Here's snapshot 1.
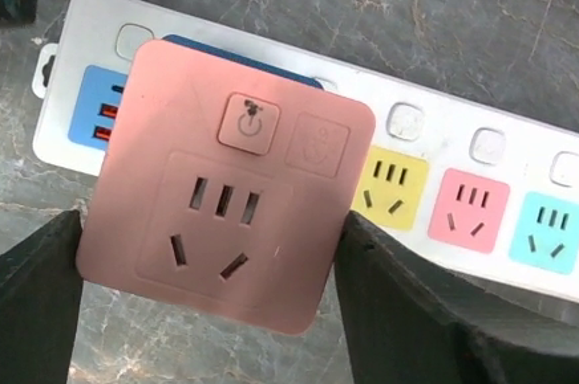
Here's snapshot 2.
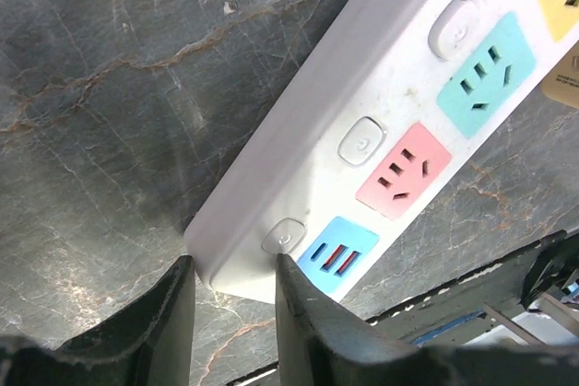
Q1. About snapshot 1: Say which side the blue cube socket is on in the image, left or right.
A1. Left.

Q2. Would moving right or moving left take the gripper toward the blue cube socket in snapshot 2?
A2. Right.

